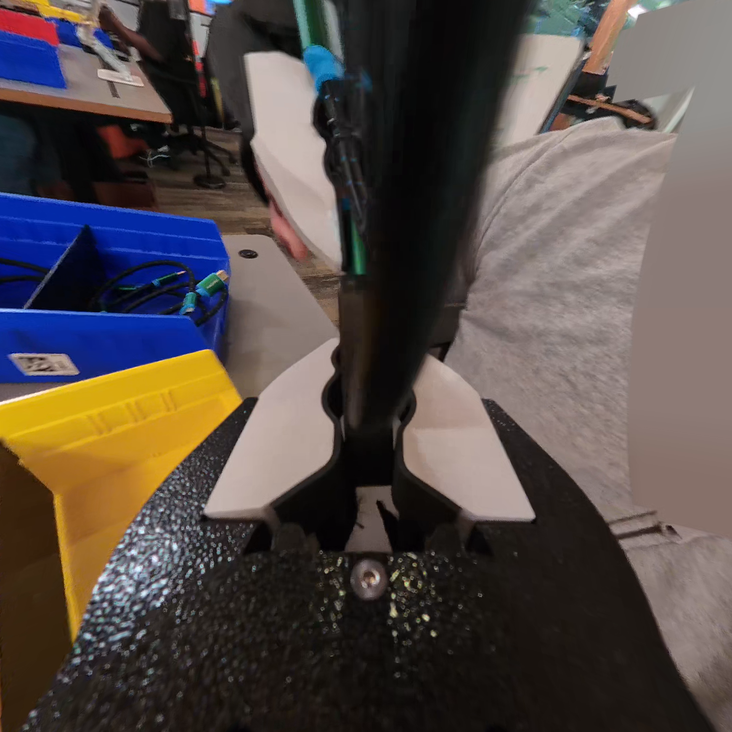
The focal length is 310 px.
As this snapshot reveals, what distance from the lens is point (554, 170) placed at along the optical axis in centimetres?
26.8

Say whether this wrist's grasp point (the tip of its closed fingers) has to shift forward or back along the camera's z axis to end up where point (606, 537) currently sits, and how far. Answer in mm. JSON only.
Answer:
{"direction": "back", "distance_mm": 85}

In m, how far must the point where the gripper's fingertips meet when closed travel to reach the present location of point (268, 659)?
0.114

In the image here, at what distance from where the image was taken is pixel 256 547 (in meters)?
0.061

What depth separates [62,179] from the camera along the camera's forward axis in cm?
141.1

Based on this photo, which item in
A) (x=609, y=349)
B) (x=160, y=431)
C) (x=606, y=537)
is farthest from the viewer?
(x=160, y=431)

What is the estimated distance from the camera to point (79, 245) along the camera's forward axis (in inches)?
14.24

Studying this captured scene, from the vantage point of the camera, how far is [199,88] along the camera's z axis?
220.6 cm

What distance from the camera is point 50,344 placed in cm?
27.4

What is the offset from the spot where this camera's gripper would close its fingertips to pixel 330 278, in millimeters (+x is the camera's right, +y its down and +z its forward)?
(-225, -546, 1807)

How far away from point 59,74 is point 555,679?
1916 mm

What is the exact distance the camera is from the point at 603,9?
385.0 centimetres

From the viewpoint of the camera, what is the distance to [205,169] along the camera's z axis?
107.78 inches

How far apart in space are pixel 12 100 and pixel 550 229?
170.9 cm

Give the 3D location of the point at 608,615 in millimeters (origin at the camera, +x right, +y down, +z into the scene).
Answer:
(39, 40, 49)

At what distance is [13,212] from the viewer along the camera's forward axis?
36.0 centimetres

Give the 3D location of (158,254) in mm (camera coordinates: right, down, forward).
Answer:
(-286, -154, 424)

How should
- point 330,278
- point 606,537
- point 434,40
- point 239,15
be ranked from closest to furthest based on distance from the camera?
point 434,40 → point 606,537 → point 239,15 → point 330,278

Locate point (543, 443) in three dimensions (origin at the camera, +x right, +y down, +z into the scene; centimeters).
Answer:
(13.0, 5.7, 22.6)

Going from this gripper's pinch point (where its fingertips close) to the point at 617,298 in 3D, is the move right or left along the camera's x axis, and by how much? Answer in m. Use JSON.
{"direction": "right", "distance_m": 0.172}

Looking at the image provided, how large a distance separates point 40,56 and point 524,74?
1601 mm

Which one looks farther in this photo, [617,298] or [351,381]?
[617,298]

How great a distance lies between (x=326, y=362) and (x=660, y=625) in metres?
0.227

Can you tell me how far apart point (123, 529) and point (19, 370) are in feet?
0.631

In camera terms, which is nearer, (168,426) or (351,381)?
(351,381)

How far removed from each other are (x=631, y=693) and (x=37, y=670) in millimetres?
259

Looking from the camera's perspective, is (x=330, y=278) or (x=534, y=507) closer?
(x=534, y=507)
